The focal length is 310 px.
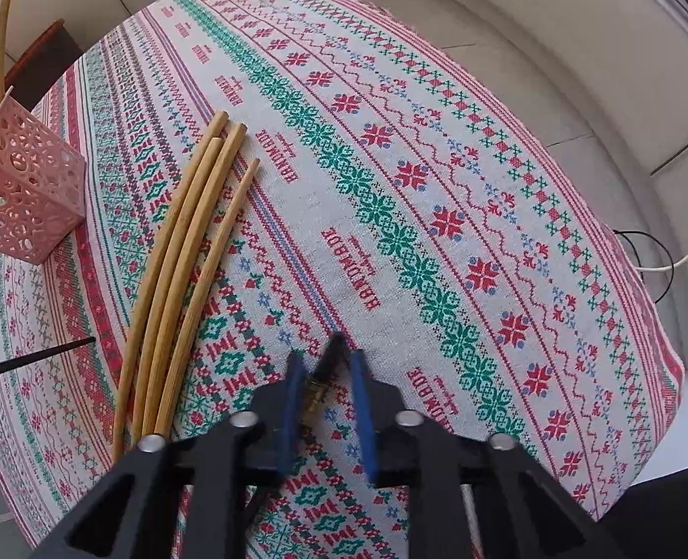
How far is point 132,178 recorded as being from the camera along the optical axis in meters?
0.153

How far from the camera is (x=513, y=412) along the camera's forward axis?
11.6 cm

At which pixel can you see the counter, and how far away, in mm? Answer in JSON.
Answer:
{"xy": [432, 181], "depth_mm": 139}

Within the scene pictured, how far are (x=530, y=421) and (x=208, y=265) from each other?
17.0 cm

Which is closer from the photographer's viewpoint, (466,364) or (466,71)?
(466,364)

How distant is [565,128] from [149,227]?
688 millimetres

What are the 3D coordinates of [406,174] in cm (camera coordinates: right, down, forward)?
(3.1, -5.1, 14.1)

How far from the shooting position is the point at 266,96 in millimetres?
158

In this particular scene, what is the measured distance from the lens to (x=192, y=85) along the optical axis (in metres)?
0.167

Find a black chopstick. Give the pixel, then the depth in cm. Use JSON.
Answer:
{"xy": [327, 361], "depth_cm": 12.3}

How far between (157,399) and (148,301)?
0.050m

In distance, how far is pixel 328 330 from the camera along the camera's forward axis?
12.9 cm

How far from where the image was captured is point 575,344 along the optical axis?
118 millimetres

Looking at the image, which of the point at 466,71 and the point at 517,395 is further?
the point at 466,71

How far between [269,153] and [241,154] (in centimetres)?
1.6

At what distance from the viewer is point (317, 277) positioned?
13.3 centimetres

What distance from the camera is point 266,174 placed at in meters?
0.146

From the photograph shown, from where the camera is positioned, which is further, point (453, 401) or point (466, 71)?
point (466, 71)

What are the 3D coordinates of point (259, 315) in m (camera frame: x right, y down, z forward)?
(-0.037, 0.016, 0.131)
